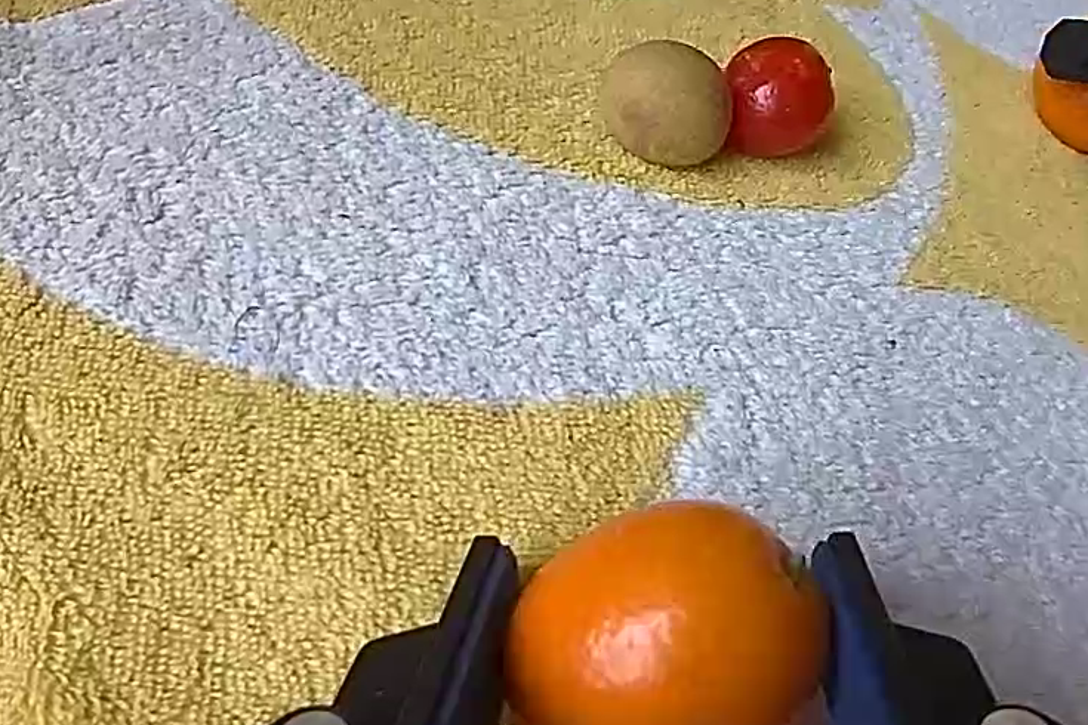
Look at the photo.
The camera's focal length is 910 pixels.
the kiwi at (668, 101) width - 0.027 meters
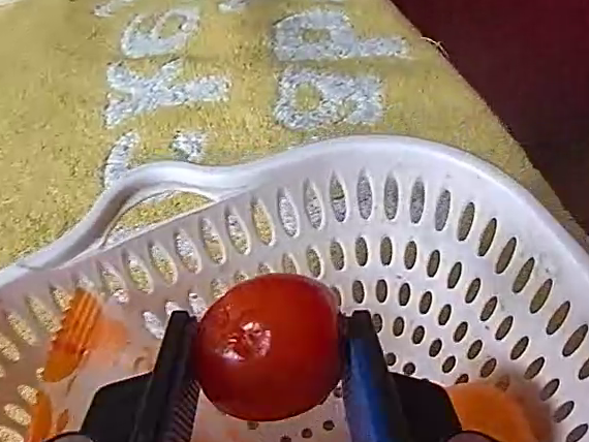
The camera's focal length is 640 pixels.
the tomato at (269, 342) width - 0.027 meters
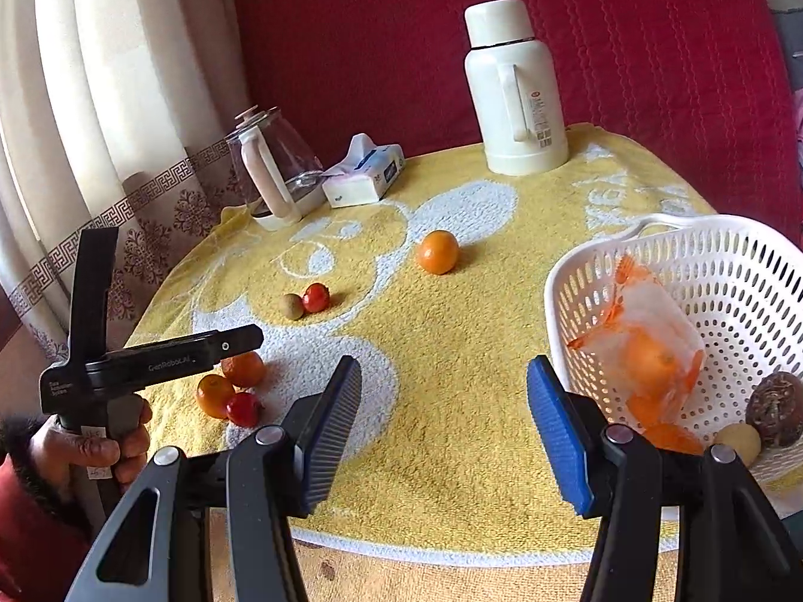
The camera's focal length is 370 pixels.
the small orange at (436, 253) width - 0.042 meters
